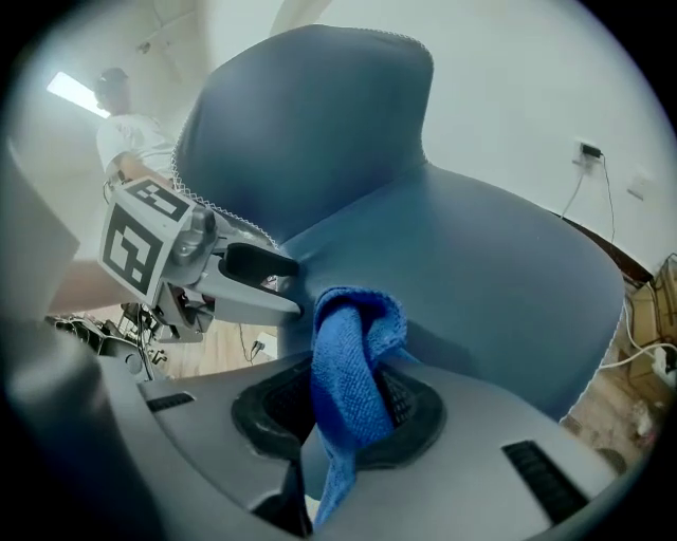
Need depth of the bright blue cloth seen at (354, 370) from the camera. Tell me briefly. Somewhere near 68 mm.
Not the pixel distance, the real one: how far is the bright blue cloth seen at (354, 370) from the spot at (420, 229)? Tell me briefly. Straight line: 169 mm.
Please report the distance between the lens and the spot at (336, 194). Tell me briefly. It's about 286 mm away.
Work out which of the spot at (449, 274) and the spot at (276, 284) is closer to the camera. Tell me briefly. The closer one is the spot at (449, 274).
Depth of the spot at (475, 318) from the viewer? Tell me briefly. Estimated at 96 mm.
